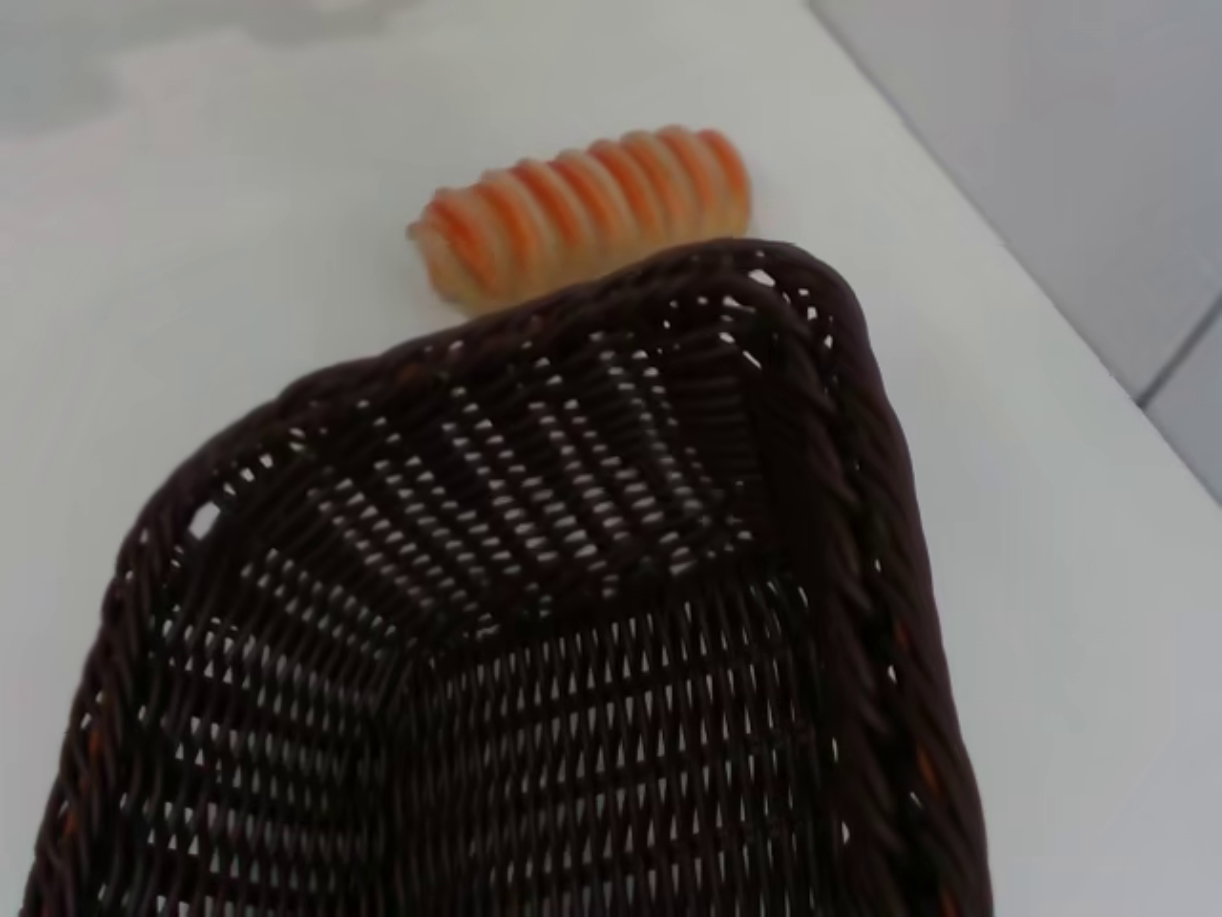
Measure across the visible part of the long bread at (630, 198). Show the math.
True size ≈ 14.3 cm
Opposite edges: (423, 261), (743, 165)
Size in pixels = √((743 - 423)² + (261 - 165)²) = 334 px
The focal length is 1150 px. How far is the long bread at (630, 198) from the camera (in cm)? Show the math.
Distance from the camera = focal length · true size / size in pixels = 1150 · 14.3 / 334 = 49.2 cm
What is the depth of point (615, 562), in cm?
40.7
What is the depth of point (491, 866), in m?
0.37
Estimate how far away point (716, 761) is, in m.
0.37
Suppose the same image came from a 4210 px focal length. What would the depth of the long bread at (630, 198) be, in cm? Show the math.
Distance from the camera = focal length · true size / size in pixels = 4210 · 14.3 / 334 = 180.2 cm
